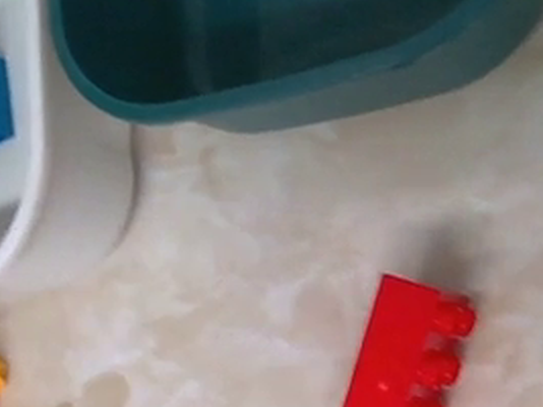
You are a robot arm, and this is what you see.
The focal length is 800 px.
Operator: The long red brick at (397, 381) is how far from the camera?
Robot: 22.9 centimeters.
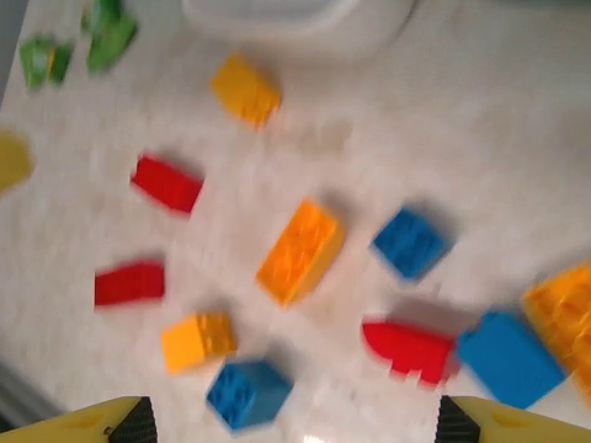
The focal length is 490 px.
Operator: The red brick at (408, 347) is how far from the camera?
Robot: 24.2 centimeters.
